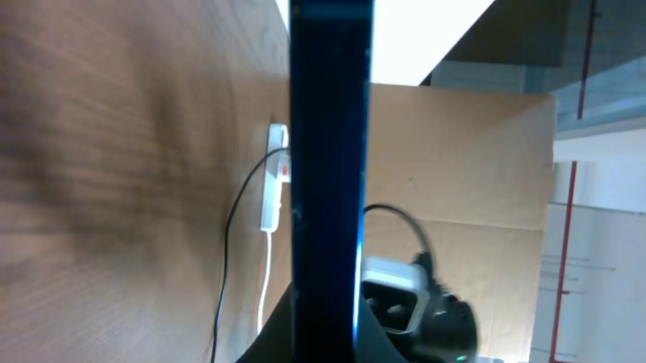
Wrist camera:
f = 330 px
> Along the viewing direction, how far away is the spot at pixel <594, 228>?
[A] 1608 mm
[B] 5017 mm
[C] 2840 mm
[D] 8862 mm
C
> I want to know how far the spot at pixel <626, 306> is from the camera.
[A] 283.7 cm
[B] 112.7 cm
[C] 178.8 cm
A
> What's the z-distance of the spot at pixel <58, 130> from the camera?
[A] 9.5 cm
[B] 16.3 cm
B
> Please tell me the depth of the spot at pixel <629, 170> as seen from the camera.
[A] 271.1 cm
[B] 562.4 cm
A
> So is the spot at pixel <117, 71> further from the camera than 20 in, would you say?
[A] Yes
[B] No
B
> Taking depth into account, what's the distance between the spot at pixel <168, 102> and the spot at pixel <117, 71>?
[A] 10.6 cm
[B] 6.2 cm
B
